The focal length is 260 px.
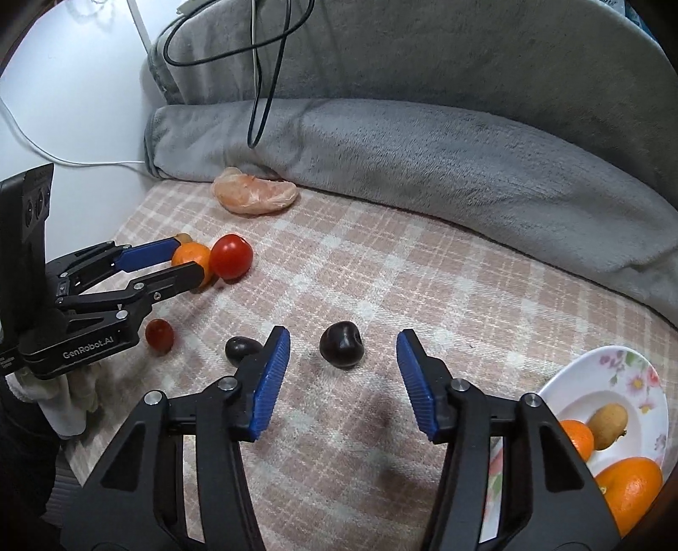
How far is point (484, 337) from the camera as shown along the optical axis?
13.4cm

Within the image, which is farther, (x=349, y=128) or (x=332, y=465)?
(x=349, y=128)

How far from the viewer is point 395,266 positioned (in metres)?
0.170

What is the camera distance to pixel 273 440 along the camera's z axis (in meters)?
0.121

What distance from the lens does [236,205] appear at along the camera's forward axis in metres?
0.208

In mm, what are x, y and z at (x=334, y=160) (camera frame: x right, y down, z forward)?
(-4, -83, 190)

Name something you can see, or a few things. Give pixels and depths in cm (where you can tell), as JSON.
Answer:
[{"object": "dark plum", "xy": [340, 346], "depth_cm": 13.0}, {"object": "brown fruit", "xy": [608, 423]}, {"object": "rolled grey blanket", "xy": [423, 161], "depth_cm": 15.6}, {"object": "white flowered plate", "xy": [635, 381]}]

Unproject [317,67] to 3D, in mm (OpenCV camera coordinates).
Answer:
(-20, -172, 176)

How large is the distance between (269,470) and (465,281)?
167 mm

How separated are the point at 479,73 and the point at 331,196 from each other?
0.157 metres

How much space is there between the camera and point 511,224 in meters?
0.149

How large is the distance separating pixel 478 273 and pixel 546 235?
60 mm

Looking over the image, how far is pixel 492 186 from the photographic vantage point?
0.469ft

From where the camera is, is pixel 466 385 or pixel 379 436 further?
pixel 379 436

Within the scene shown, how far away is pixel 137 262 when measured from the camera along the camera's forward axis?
0.529 feet

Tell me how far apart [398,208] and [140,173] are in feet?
1.251

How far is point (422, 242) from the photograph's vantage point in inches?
6.97

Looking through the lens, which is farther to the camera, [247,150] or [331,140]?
[247,150]
